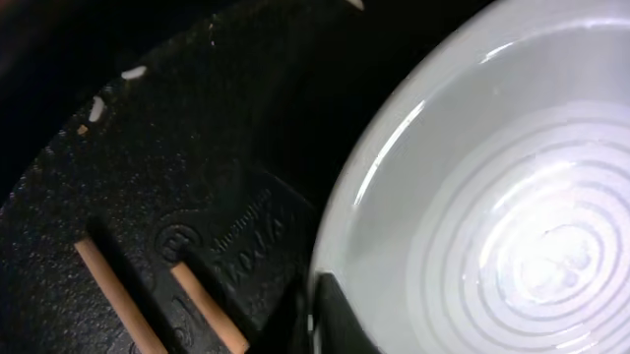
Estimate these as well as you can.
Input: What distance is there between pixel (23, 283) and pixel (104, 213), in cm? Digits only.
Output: 3.4
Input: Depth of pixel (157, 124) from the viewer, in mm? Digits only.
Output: 90
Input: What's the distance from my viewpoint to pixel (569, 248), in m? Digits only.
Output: 0.108
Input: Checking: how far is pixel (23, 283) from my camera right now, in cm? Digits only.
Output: 9.6
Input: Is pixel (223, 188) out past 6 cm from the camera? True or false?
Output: True.
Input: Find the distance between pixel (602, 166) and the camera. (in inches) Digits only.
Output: 4.0
